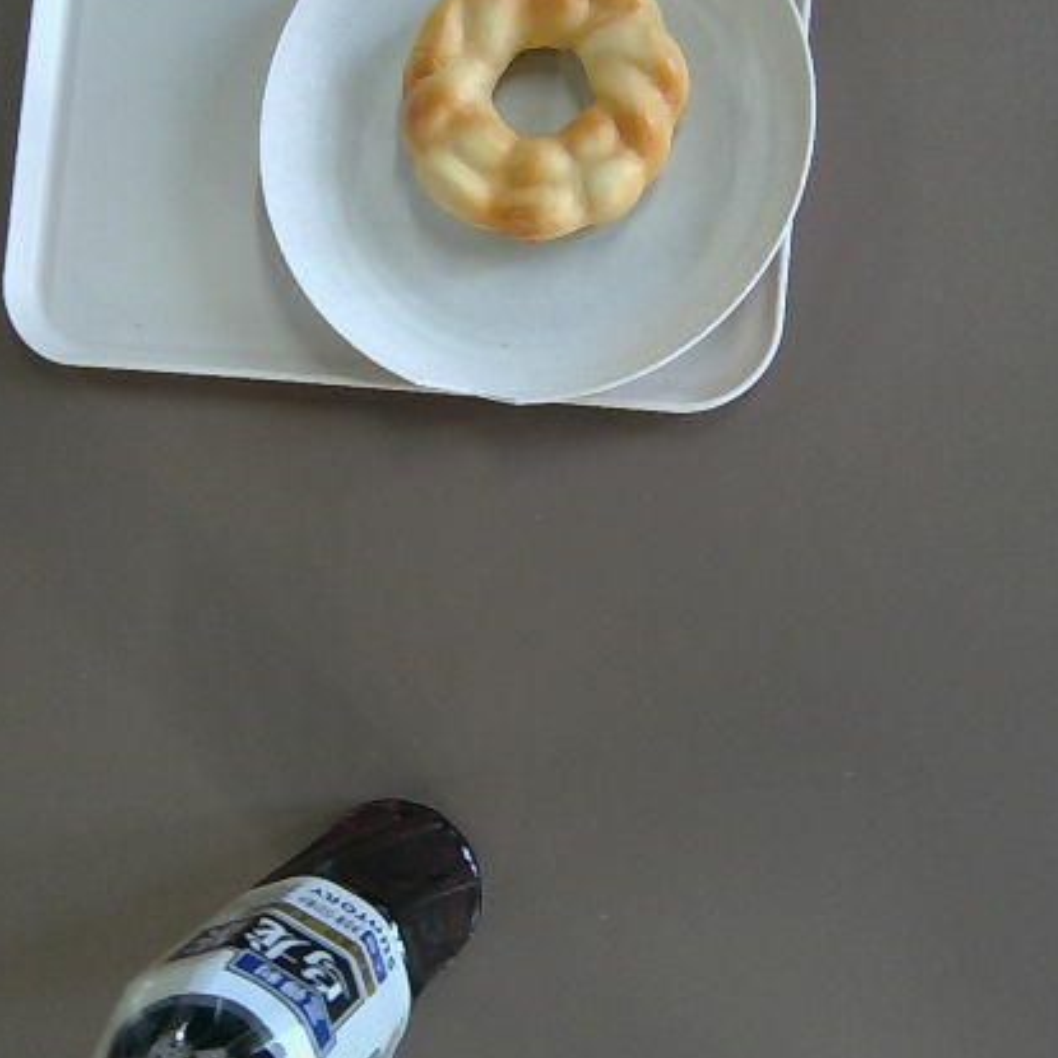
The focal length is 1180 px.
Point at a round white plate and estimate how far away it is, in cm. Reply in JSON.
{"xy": [681, 238], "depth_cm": 42.7}
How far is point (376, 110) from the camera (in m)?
0.456
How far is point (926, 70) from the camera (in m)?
0.417
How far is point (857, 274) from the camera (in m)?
0.419
